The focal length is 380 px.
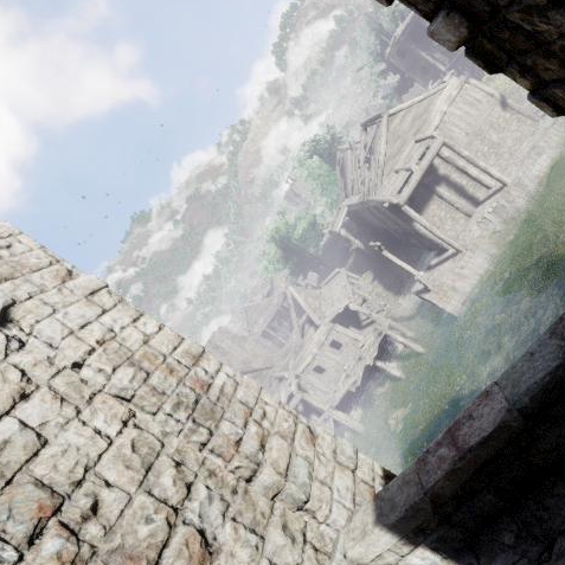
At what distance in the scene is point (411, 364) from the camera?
2414cm

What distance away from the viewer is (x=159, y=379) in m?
4.59

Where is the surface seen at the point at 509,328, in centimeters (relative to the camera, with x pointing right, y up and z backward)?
(1041, -211, -1726)

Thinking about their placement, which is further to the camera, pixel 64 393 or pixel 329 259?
pixel 329 259

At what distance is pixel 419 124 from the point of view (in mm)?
24198

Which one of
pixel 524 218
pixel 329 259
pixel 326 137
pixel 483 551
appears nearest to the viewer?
pixel 483 551

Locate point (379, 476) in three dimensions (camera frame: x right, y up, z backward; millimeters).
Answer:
(1390, -2776, -5443)

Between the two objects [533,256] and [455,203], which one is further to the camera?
[455,203]

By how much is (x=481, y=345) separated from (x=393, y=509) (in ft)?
56.0

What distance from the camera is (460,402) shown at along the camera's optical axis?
17816 millimetres

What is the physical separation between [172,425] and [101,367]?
1034 mm

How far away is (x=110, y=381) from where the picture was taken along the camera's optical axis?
430 cm

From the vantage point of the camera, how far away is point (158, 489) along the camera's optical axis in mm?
3835

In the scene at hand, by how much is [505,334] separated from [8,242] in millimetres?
18779

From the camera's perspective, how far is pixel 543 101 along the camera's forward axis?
12.2 ft

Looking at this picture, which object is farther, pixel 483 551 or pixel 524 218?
pixel 524 218

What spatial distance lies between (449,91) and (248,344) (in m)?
34.1

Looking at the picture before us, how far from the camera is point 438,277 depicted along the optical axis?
77.5 feet

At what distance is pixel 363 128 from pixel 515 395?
28.3 meters

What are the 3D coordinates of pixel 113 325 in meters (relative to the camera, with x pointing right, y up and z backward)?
(-2.16, -0.54, -4.88)

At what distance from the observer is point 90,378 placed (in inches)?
171

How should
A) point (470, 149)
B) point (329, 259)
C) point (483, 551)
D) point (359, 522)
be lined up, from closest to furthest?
point (483, 551), point (359, 522), point (470, 149), point (329, 259)

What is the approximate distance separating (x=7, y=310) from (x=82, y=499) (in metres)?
2.19
